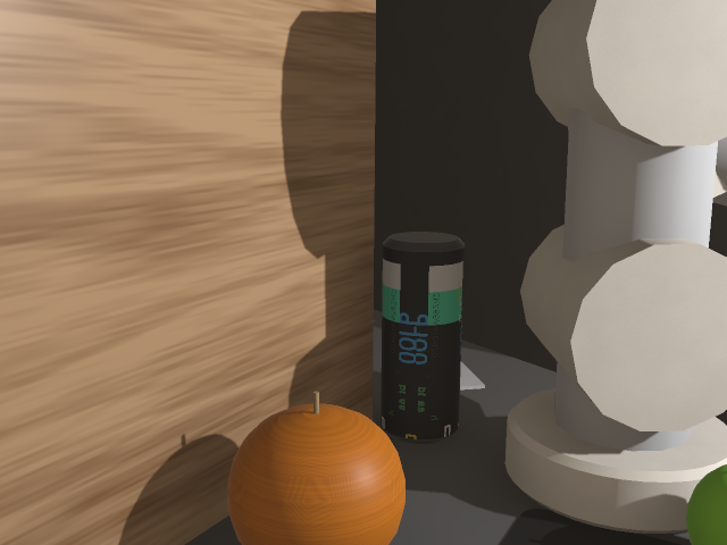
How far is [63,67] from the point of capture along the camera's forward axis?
29.2 centimetres

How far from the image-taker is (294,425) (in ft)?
1.121

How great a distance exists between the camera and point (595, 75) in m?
0.350

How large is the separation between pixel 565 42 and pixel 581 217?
0.090 m

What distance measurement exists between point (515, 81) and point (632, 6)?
1.989ft

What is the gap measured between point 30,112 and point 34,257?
5.4cm

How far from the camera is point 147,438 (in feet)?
1.155

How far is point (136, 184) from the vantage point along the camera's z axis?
1.081ft

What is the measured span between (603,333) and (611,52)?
0.134m

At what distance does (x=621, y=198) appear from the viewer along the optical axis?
0.385m

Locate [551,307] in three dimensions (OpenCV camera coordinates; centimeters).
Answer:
(10.3, 1.9, 41.6)

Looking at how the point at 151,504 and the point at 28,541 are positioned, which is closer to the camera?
the point at 28,541

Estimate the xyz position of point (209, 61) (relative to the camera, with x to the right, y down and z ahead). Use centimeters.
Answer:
(-7.3, -9.9, 35.8)

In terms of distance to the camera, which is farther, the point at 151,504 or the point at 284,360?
the point at 284,360

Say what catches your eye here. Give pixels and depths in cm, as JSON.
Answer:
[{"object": "can", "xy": [422, 335], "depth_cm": 47.9}]

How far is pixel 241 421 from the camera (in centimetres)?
41.0

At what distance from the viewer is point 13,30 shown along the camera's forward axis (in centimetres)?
27.3

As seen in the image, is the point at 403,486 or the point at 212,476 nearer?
the point at 403,486
